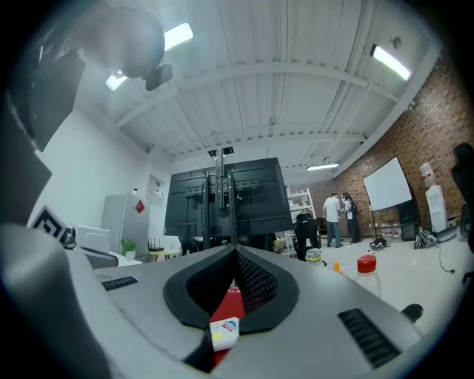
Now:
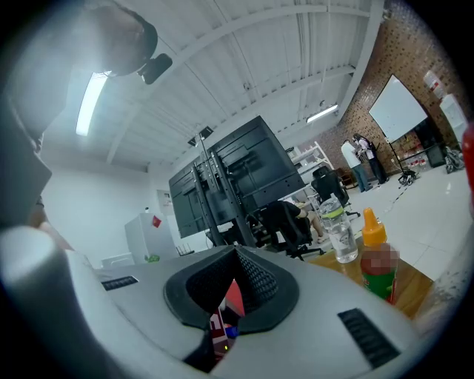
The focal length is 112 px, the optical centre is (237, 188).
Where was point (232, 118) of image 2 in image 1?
[246, 141]
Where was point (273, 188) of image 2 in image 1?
[269, 223]
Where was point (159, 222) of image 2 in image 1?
[142, 208]
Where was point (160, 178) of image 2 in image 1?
[157, 165]
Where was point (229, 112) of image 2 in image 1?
[246, 136]
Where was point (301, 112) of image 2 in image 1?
[305, 159]
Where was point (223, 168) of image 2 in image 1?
[234, 191]
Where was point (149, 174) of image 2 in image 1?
[149, 156]
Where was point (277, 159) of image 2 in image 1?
[279, 200]
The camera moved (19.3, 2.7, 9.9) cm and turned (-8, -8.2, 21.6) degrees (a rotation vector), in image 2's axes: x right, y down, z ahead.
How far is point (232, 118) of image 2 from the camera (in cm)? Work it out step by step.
Match in image 1: (246, 141)
Lens distortion: too large to triangulate
Depth by eye ≈ 230.3 cm
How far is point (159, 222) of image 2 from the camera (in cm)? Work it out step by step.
Match in image 1: (142, 208)
Lens distortion: too large to triangulate
Depth by eye ≈ 158.4 cm
